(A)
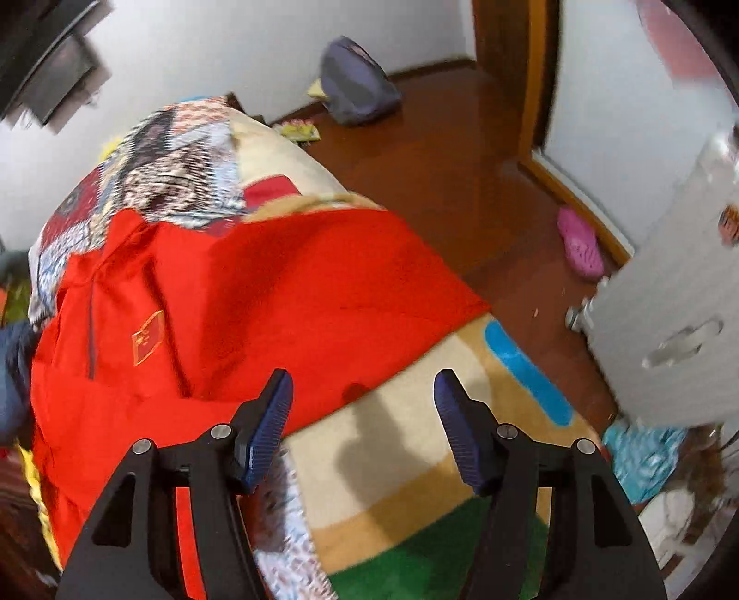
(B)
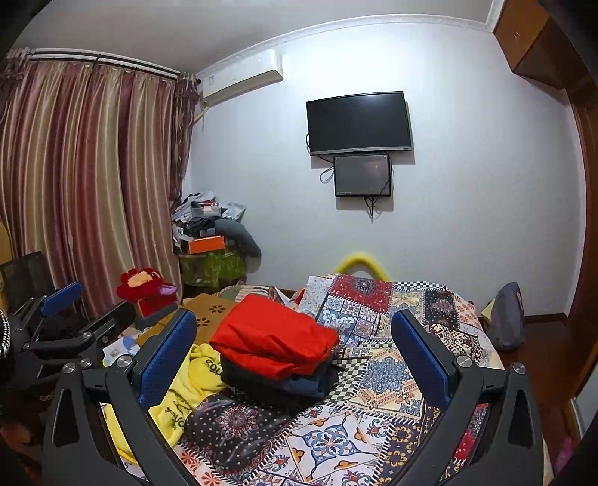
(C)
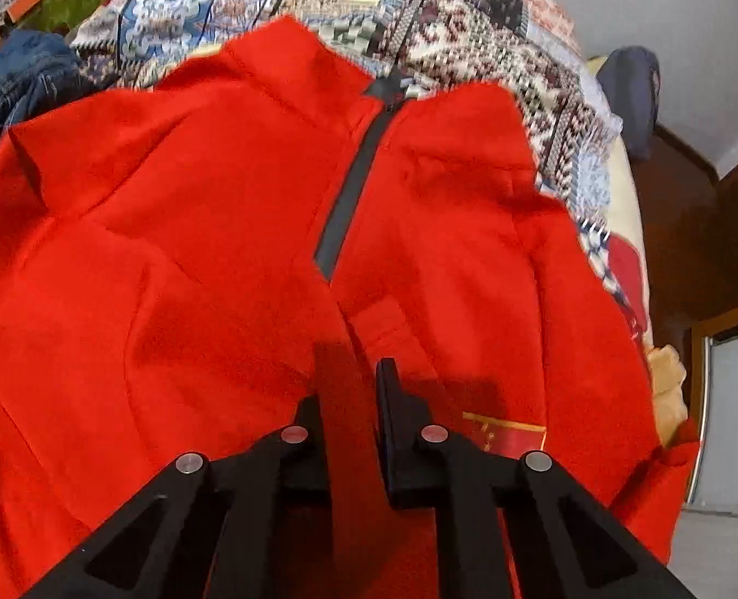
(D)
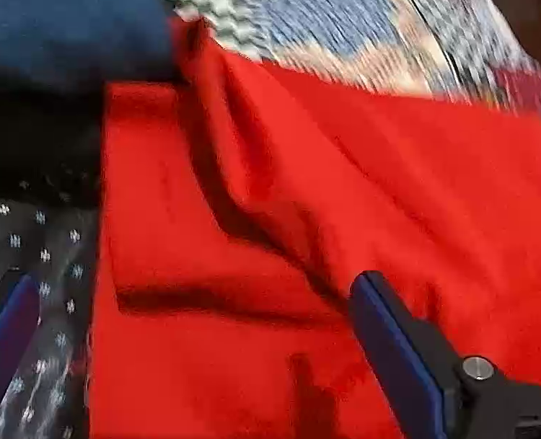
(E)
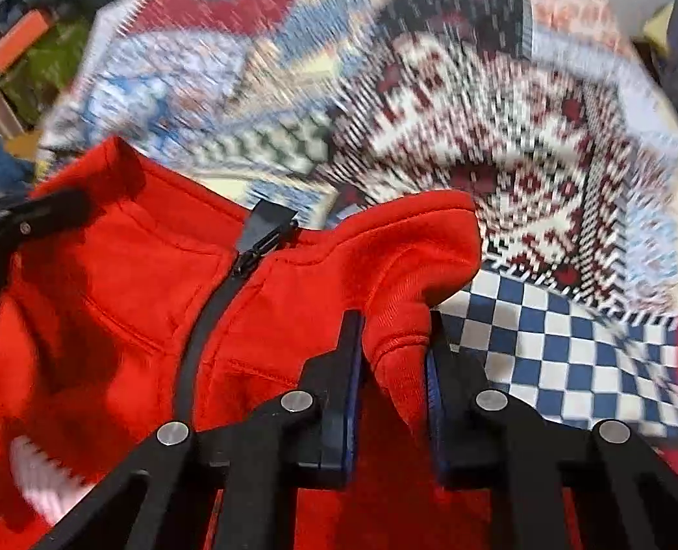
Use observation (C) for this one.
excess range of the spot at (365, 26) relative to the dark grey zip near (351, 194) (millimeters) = 82
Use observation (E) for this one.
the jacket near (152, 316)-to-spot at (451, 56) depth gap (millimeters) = 120
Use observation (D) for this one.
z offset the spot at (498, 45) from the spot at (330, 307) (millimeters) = 257
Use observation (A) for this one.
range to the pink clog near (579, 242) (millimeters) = 621
